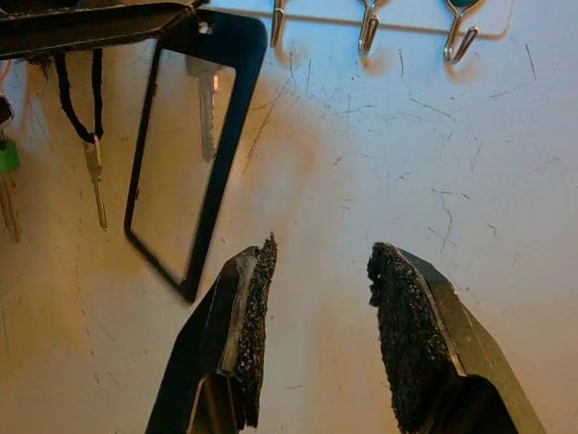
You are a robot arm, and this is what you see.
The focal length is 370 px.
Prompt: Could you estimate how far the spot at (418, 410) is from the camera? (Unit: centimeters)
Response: I'd say 7.4 centimeters.

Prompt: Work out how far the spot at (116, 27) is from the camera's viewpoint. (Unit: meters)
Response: Depth: 0.111 meters.

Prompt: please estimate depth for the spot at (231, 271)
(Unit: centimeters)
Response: Somewhere near 9.0 centimeters.

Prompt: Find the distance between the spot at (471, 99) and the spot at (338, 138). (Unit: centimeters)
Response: About 5.5 centimeters.

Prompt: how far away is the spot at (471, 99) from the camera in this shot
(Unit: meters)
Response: It's 0.144 meters away.

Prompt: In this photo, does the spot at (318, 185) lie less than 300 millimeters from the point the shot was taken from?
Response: Yes.

